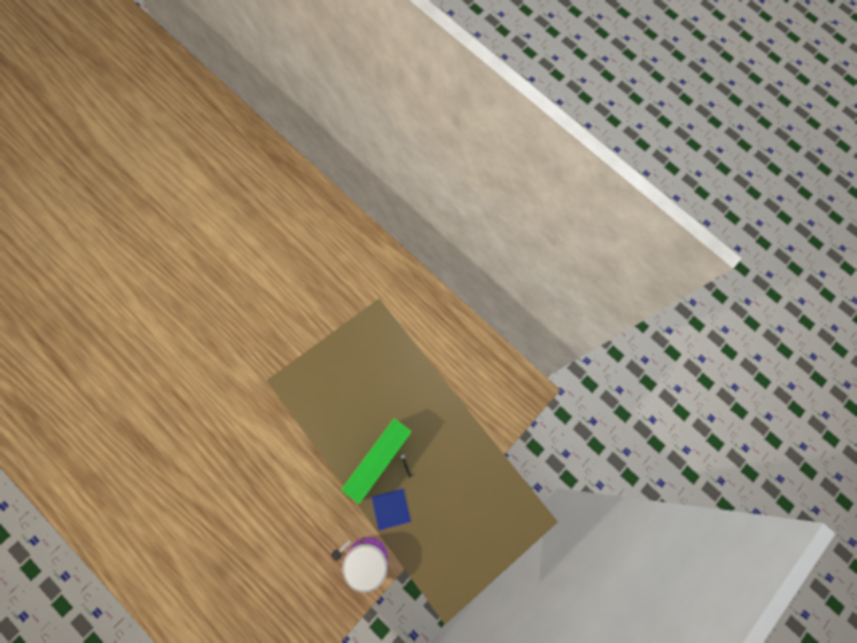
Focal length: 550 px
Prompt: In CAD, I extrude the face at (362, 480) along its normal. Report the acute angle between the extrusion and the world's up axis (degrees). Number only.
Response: 0

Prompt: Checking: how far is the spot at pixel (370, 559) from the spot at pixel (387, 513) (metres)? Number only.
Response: 0.126

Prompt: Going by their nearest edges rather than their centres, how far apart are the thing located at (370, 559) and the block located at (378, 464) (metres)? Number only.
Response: 0.065

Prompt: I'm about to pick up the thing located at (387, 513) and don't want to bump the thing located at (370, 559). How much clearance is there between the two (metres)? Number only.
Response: 0.014

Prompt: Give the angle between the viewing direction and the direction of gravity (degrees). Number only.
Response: 15

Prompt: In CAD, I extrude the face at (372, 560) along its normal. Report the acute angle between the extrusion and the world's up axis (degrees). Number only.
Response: 0

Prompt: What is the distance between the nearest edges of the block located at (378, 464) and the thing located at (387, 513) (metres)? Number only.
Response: 0.010

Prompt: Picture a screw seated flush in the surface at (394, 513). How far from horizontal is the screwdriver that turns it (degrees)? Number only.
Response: 90

